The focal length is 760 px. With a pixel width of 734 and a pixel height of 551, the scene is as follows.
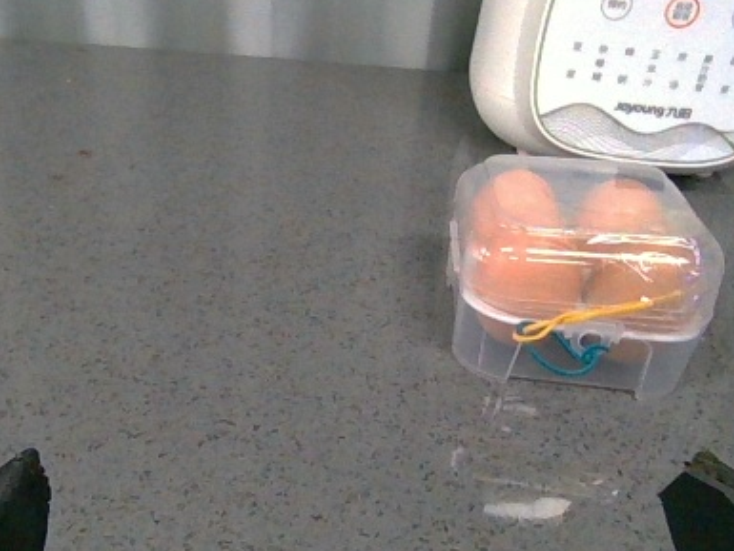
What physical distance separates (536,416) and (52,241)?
0.262 m

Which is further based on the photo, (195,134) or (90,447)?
(195,134)

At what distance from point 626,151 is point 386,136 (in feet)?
0.558

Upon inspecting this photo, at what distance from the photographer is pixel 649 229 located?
309 mm

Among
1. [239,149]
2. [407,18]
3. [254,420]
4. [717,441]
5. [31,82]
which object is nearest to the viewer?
[254,420]

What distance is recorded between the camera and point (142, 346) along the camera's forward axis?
1.054ft

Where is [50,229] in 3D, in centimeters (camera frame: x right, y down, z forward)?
(-17.5, -2.6, 40.7)

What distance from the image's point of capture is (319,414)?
29.4cm

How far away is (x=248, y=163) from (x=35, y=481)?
1.440ft

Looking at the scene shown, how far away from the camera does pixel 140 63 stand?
2.333 feet

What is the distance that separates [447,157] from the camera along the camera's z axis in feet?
1.826

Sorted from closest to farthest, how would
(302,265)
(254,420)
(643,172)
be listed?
1. (254,420)
2. (643,172)
3. (302,265)

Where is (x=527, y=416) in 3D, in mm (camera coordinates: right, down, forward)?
(63, 56, 307)

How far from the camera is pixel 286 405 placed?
29.6cm

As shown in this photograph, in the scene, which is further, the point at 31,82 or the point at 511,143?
the point at 31,82

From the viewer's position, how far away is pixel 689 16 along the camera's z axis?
47.3 cm

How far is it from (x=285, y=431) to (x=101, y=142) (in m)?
0.330

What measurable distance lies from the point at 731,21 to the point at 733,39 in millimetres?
10

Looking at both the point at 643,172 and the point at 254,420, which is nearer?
the point at 254,420

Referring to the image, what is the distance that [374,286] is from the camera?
0.385 m

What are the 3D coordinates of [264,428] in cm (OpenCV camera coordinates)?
(-3.9, 5.8, 28.3)

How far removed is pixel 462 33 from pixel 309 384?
0.532 m

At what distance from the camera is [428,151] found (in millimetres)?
562
